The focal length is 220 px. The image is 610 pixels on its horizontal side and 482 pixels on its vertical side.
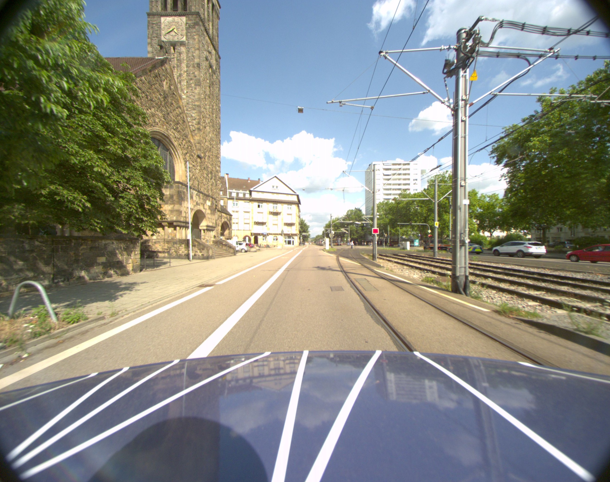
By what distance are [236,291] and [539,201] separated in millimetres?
37272

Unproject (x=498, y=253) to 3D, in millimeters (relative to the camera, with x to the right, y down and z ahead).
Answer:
(21444, 1428, 23637)

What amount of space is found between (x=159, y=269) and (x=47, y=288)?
5.99 meters

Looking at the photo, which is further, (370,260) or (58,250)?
(370,260)

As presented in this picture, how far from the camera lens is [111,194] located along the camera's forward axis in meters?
9.80

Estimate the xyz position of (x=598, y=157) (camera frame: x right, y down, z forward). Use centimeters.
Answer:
(2508, -711, 1829)

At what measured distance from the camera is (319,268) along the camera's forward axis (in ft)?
42.9

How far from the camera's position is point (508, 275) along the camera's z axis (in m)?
10.9

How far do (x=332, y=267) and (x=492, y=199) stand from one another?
85593 mm

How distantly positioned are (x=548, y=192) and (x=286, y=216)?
60221 millimetres

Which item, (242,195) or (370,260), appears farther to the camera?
(242,195)

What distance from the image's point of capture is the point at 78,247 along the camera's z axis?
7885 mm

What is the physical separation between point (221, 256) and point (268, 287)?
51.5ft

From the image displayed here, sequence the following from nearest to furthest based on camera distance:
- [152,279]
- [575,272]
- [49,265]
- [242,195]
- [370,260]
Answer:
[49,265] → [152,279] → [575,272] → [370,260] → [242,195]

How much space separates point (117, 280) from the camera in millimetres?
9242

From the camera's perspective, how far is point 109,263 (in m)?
9.10

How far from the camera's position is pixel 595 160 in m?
18.9

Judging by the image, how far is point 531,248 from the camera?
20357 millimetres

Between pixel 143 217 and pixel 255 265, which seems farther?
pixel 255 265

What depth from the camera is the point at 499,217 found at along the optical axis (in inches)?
2959

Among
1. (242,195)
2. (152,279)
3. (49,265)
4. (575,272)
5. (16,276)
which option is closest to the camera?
(16,276)

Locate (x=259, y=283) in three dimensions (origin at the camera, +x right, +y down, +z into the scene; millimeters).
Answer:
(-1831, 1742, 8727)

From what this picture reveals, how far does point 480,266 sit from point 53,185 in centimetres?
2011
